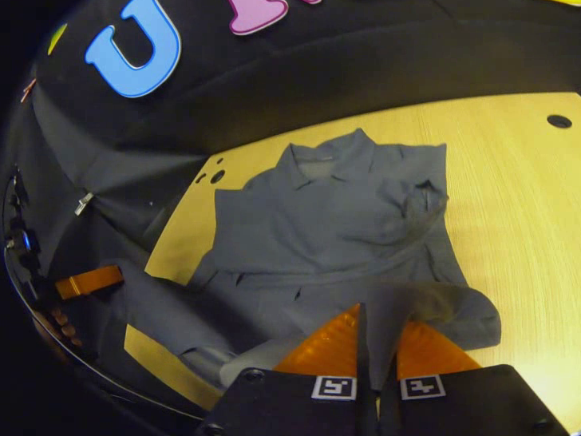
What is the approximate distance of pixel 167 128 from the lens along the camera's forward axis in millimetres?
691

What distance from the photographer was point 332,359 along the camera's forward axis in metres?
0.09

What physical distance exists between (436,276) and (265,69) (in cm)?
51.7

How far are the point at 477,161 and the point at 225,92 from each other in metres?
0.56

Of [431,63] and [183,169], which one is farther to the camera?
[183,169]

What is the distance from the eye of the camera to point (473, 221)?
0.27 meters

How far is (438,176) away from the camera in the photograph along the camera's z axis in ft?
1.04

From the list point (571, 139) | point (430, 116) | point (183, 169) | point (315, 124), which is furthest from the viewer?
point (183, 169)

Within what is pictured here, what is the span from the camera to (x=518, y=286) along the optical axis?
187mm

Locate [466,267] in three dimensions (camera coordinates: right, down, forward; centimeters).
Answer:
(19.6, 7.1, 23.9)

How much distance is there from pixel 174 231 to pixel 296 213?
1.317ft

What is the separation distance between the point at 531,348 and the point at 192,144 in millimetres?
950

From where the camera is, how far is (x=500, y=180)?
0.27 meters

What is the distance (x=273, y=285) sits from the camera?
365mm

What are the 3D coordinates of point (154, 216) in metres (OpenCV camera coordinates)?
(-0.544, 0.003, 0.904)

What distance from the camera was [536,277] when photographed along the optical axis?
0.578 ft

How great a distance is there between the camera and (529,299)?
169 mm

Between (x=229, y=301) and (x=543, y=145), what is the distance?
0.61 m

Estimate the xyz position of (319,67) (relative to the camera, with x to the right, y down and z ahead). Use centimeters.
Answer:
(3.5, -33.3, 42.4)

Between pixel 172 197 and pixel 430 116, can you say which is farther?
pixel 172 197

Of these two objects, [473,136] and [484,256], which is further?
[473,136]

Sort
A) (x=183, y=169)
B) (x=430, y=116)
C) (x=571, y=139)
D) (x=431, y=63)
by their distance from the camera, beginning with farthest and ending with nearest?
(x=183, y=169) → (x=430, y=116) → (x=431, y=63) → (x=571, y=139)

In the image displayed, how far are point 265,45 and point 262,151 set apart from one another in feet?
1.14
